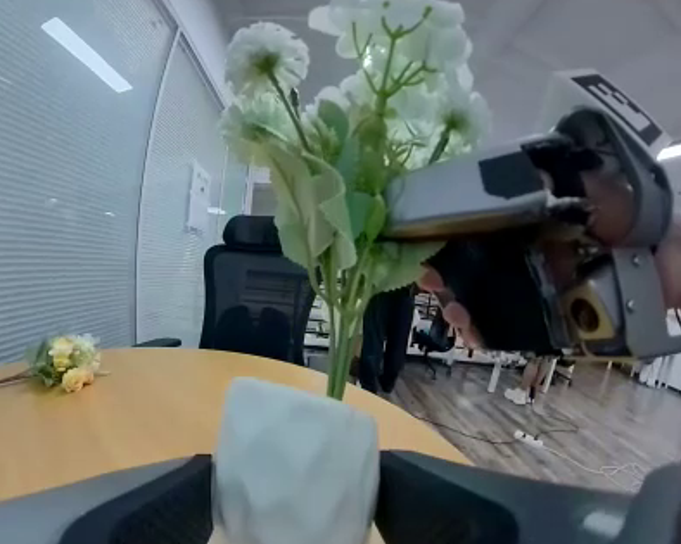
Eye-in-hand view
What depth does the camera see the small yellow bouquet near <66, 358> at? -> It's 318 mm away.
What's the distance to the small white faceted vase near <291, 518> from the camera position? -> About 52 mm.
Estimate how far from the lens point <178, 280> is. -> Depth: 1503 mm.
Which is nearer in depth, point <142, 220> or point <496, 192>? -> It looks like point <496, 192> is nearer.
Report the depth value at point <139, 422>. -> Point <139, 422> sits about 274 mm away.
